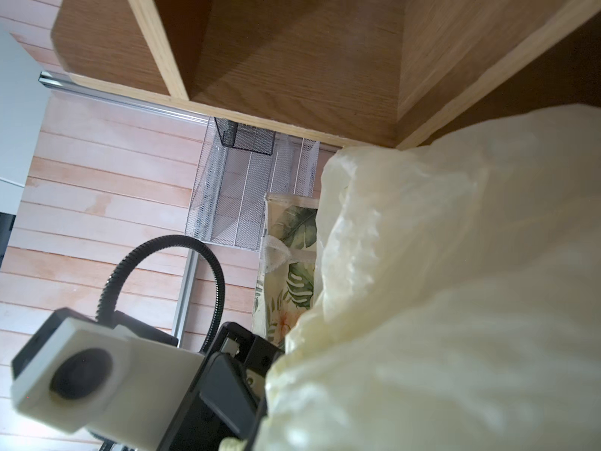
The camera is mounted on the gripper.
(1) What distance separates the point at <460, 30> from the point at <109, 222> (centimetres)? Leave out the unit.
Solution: 85.9
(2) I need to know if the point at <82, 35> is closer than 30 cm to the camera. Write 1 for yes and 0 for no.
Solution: 1
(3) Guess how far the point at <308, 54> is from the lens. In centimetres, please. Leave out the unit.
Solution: 17.4
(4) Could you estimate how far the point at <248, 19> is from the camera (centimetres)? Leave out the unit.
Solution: 16.9
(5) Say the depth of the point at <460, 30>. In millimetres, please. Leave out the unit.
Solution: 128
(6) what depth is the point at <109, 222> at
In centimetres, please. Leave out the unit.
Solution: 70.0
